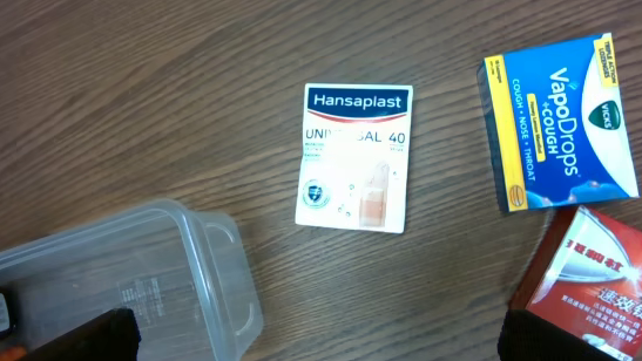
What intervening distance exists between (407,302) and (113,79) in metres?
0.338

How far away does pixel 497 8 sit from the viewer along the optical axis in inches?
11.82

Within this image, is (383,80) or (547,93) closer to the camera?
(547,93)

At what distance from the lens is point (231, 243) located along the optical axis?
12.21 inches

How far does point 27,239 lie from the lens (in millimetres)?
372

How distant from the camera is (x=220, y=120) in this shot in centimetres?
33.9

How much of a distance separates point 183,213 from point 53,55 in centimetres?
27.5

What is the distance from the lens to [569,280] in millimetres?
254

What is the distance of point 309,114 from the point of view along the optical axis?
0.284 m

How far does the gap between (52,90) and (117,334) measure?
38.6 cm

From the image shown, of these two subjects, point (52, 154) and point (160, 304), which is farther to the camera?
point (52, 154)

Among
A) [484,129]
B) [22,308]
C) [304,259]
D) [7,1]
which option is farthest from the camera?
[7,1]

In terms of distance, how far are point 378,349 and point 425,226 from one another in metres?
0.106

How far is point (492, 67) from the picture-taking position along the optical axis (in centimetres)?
27.3

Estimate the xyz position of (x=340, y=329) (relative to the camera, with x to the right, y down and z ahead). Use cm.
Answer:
(1.6, 12.3, 31.0)

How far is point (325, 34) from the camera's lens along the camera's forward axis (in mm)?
325

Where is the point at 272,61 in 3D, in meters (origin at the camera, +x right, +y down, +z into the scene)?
(-0.042, -0.103, 0.333)

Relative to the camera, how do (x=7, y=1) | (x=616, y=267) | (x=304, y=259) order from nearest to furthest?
(x=616, y=267)
(x=304, y=259)
(x=7, y=1)

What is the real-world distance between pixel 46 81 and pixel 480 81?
1.336 ft

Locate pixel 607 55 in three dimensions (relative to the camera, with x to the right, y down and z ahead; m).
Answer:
(0.191, -0.083, 0.258)

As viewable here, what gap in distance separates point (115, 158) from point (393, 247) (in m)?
0.269

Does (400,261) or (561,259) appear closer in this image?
(561,259)

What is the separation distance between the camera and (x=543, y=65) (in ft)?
0.872
